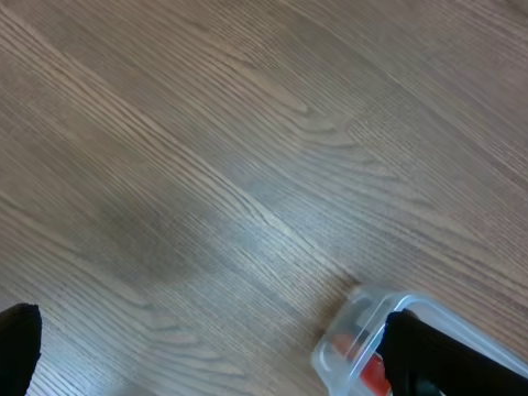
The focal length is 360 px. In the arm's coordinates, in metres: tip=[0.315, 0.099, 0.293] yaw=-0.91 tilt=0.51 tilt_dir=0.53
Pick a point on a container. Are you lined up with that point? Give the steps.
Container: pixel (371, 308)
Spot straight below the gripper: (189, 243)
Offset right in the image ≈ 0.208 m
Offset up in the image ≈ -0.073 m
Image right, in the arm's axes = (cos(yaw), sin(yaw)) = (cos(-0.91), sin(-0.91)) = (0.614, -0.790)
Image up, in the arm's axes = (-sin(yaw), cos(yaw)) = (0.790, 0.614)
Move = offset right * image right + offset up * image up = 0.208 * (0.614, -0.790) + (-0.073) * (0.790, 0.614) = (0.070, -0.209) m
Goal = tip + move = (0.315, 0.099) + (0.070, -0.209) = (0.385, -0.110) m
Distance to move = sqrt(0.070^2 + (-0.209)^2) = 0.220 m
Lined up (within 0.02 m)? 0.220 >= 0.02, so no
